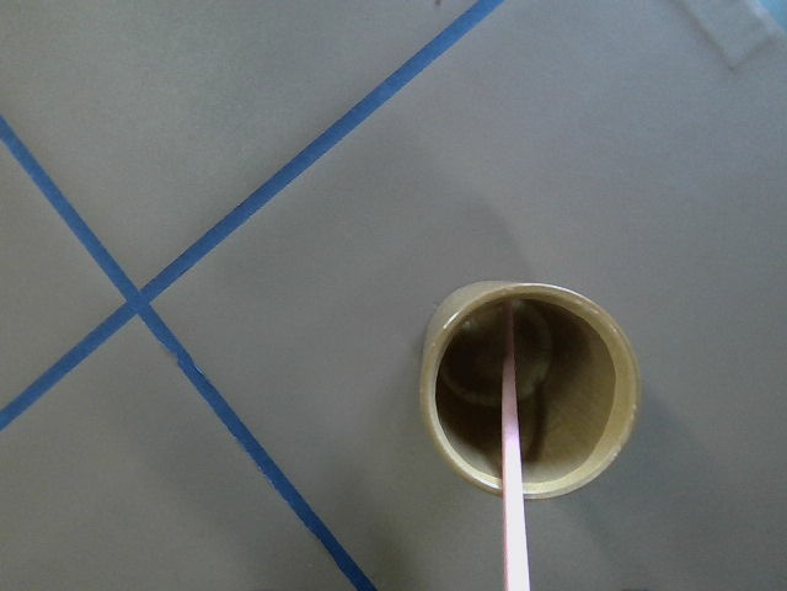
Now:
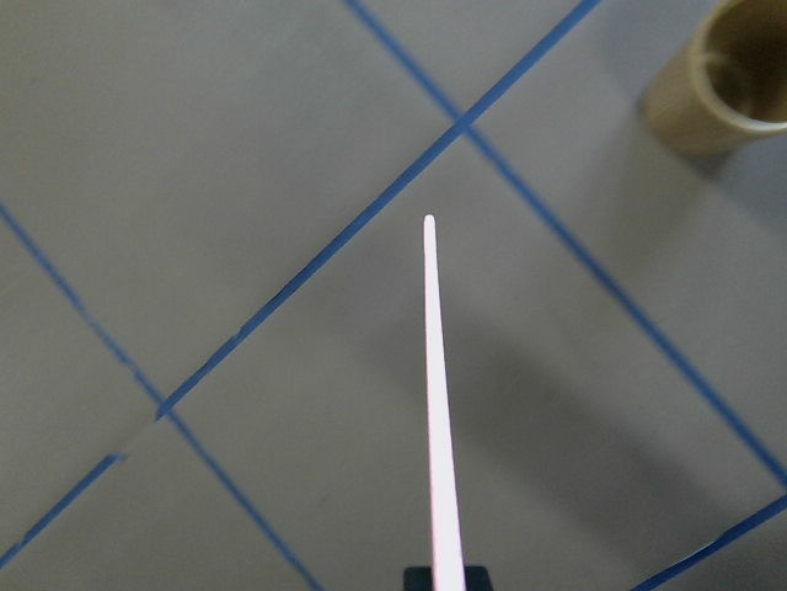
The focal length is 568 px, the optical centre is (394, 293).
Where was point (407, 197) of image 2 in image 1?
[58, 395]
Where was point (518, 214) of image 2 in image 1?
[200, 427]
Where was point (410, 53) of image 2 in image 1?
[67, 210]
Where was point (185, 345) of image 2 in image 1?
out of view
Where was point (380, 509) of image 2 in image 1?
out of view
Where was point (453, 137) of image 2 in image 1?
[119, 321]
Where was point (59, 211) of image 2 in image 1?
out of view
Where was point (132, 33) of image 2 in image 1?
out of view
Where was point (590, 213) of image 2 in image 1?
[289, 431]
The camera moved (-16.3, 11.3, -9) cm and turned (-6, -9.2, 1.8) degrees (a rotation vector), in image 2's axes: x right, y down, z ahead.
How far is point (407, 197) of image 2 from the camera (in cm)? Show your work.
In image 1: (58, 395)
Lens distortion: small
With the camera's turn undone = (58, 395) rotated by (6, 9.2, -1.8) degrees = (177, 337)
Parallax in x = 177 - 407 = -230 px
Pixels from centre = 177 - 394 = -217 px
Depth = (focal length × move right - pixels from centre × move ahead) / parallax = (568 × (-16.3) - (-217) × (-9)) / (-230) = (-9258.4 - 1953) / (-230) = -11211.4 / (-230) = 48.7 cm
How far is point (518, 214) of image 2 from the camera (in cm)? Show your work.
In image 1: (200, 427)
Lens distortion: small
With the camera's turn undone = (200, 427) rotated by (6, 9.2, -1.8) degrees = (303, 366)
Parallax in x = 303 - 518 = -215 px
Pixels from centre = 303 - 394 = -91 px
Depth = (focal length × move right - pixels from centre × move ahead) / parallax = (568 × (-16.3) - (-91) × (-9)) / (-215) = (-9258.4 - 819) / (-215) = -10077.4 / (-215) = 46.9 cm
